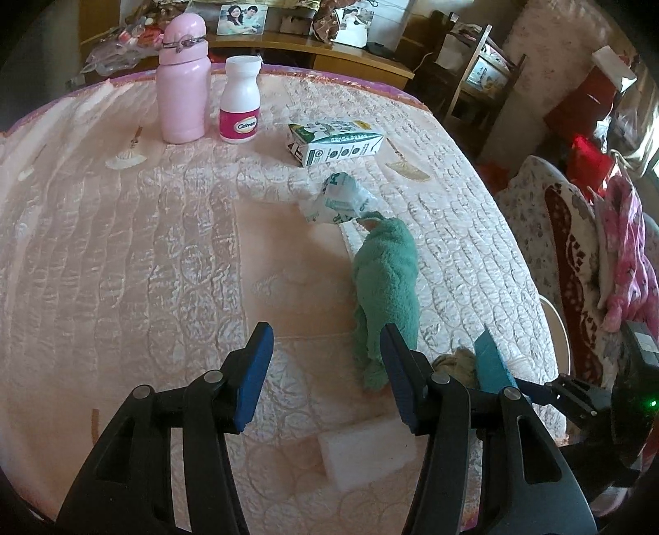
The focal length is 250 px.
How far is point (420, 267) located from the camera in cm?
24.4

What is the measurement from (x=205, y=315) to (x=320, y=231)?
0.415ft

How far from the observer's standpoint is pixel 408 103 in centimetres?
51.3

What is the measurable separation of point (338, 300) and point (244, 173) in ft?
0.549

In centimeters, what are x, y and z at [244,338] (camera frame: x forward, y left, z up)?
(16.9, 5.8, -5.0)

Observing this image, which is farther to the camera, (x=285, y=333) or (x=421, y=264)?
(x=421, y=264)

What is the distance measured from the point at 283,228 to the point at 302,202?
0.037m

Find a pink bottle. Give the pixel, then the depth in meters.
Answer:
(183, 78), 0.180 meters

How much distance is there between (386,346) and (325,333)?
87mm

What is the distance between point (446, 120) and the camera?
1.072 metres

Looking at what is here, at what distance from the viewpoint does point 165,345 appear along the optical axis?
0.150 metres

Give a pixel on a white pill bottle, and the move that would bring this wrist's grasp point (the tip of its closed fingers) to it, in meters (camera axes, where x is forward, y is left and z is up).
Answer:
[240, 101], offset (0.095, 0.095, 0.221)

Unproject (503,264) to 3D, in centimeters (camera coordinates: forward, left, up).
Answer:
(28.6, -24.2, 0.6)

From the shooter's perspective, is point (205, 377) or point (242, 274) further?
point (242, 274)

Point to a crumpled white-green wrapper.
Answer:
[338, 200]

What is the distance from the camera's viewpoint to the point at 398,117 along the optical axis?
0.440 m

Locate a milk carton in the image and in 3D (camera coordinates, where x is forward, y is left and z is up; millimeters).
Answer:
(336, 144), at (265, -12, 142)

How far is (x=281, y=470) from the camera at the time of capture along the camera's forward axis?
0.421 feet

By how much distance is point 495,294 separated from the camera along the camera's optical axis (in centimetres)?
25.6

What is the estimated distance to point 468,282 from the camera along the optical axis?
0.829 feet

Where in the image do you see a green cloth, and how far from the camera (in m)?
(387,288), 0.161 m

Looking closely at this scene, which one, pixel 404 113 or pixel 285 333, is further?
pixel 404 113
